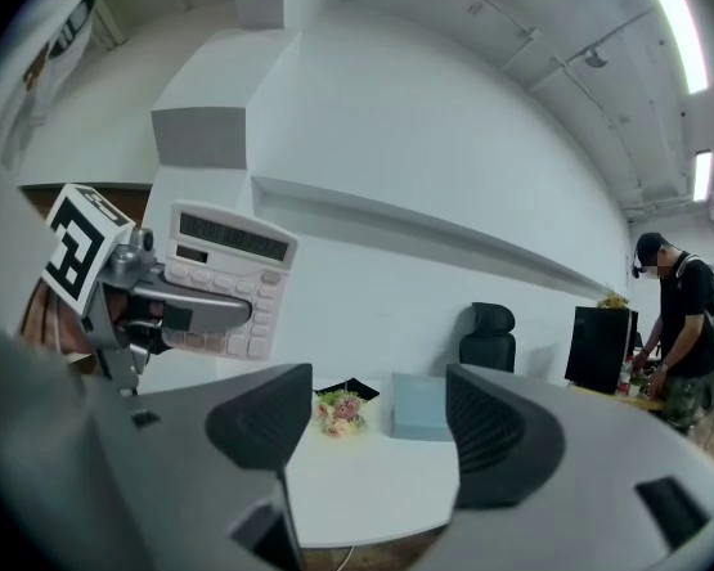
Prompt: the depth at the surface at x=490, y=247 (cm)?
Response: 99.9

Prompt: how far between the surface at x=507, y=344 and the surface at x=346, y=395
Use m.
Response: 1.023

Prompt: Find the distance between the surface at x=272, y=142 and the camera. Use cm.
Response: 57.7

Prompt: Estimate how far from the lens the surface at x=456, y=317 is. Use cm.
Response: 96.8

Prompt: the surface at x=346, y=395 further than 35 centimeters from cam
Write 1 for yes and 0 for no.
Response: 1

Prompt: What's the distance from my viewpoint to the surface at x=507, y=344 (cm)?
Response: 95.5

